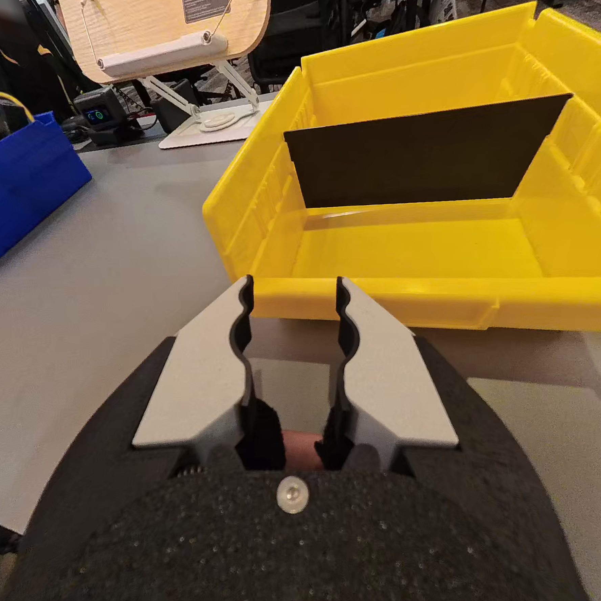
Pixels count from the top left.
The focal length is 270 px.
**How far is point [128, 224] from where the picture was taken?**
As far as I can tell, point [128, 224] is 37.0 cm from the camera.

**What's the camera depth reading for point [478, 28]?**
Point [478, 28] is at a depth of 26.1 cm.

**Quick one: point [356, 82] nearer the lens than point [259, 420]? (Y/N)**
N

